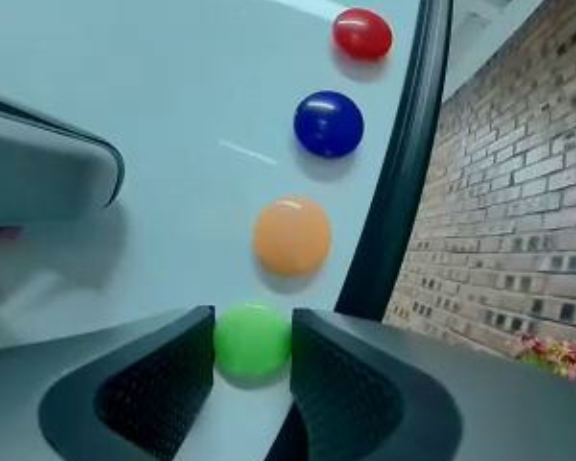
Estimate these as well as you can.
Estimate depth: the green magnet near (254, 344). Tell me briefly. It's about 11.9 cm away.
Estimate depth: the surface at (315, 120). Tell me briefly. It's about 10.7 cm away.
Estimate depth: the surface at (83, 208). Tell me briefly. It's about 8.3 cm away.
